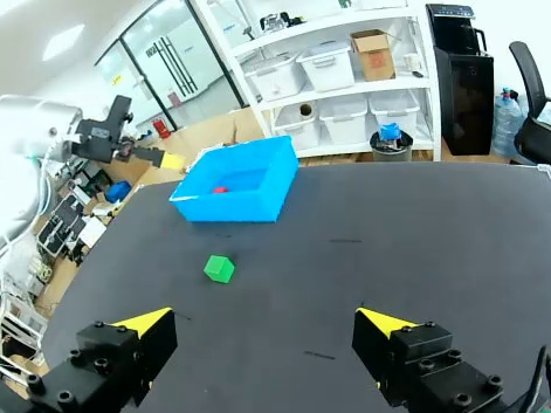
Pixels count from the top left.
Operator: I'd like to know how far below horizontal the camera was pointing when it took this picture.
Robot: ~39 deg
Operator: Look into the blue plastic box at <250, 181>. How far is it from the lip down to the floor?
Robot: ~6.7 cm
